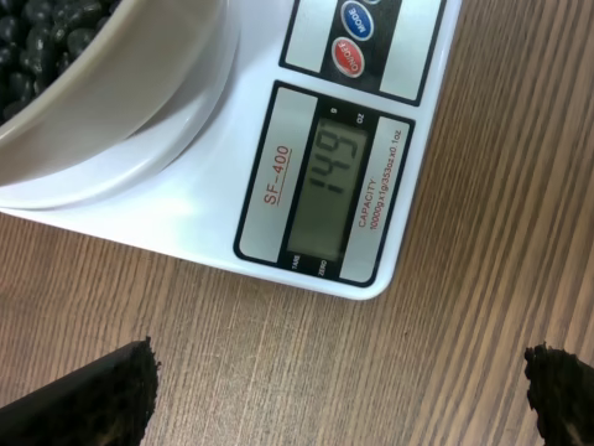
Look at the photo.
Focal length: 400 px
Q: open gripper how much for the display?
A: 1.9 centimetres
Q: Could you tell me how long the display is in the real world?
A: 5.1 centimetres
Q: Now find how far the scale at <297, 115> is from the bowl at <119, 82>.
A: 7.6 centimetres
